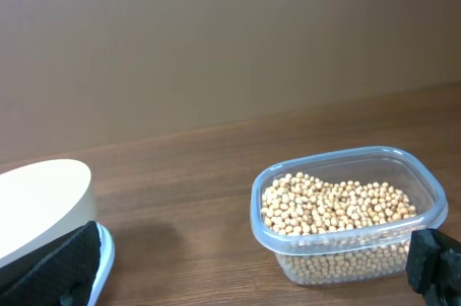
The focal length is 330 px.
To line the gripper up with the empty white bowl @ (9, 220), it needs to move 0.281 m left.
Ignoring sideways offset, the empty white bowl @ (9, 220) is ahead of the fingertips along the gripper's pointing direction by 0.213 m.
